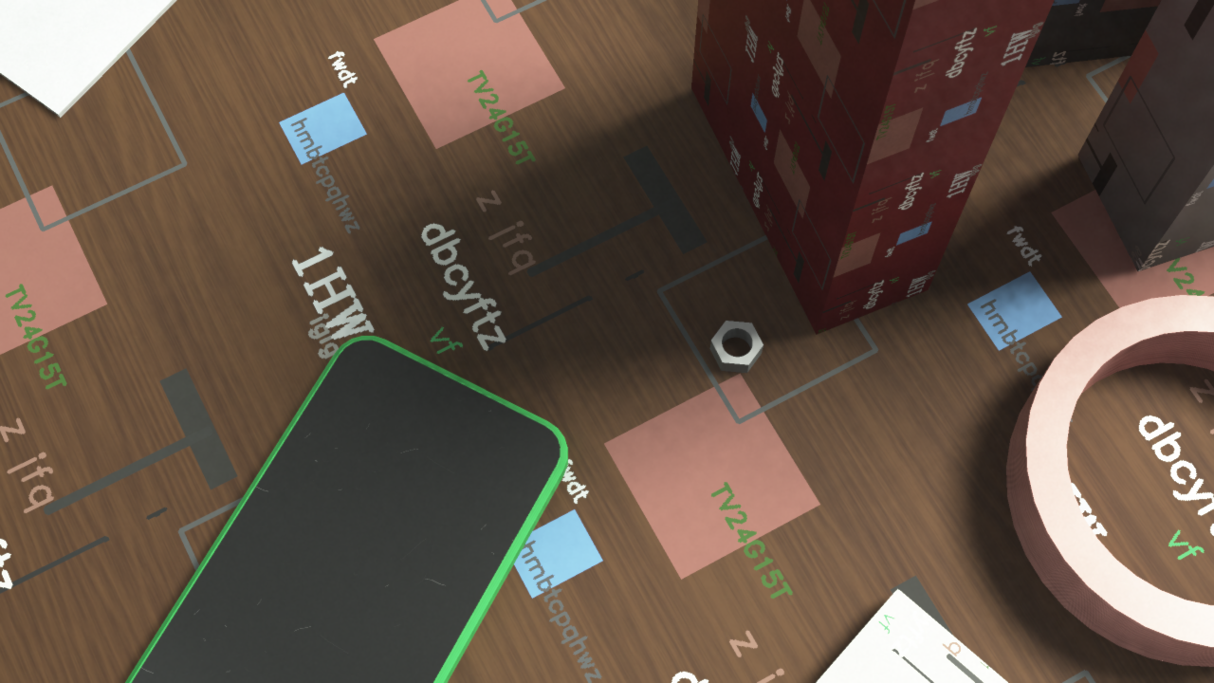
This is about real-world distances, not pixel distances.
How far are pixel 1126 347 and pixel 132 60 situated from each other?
1.009 feet

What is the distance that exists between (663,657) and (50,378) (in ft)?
0.628

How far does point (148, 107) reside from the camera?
19.69 inches

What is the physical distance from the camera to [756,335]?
463 millimetres

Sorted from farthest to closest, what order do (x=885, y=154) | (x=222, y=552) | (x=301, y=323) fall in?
(x=301, y=323), (x=222, y=552), (x=885, y=154)

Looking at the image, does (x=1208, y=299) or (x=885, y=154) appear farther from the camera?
(x=1208, y=299)

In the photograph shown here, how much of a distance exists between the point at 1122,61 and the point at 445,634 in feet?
0.885

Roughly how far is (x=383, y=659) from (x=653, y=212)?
0.153 meters

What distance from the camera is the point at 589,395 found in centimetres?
46.4

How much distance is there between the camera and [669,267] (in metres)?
0.479

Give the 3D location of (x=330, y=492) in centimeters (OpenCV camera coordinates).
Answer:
(-7.5, 4.1, 44.5)

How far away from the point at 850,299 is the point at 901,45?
0.443ft

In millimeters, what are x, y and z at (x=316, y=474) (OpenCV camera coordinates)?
(-79, 36, 447)

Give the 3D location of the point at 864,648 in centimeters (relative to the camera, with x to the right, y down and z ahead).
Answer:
(6.7, 8.0, 42.6)

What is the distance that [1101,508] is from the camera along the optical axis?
45.1 cm

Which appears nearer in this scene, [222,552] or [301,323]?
[222,552]

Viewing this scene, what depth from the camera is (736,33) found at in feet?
1.423

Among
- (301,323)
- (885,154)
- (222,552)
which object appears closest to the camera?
(885,154)

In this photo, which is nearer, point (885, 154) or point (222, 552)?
point (885, 154)

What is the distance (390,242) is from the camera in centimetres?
48.3

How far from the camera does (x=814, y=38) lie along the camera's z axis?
376 millimetres

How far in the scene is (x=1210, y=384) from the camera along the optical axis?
0.464m

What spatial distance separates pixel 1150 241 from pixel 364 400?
0.226 meters
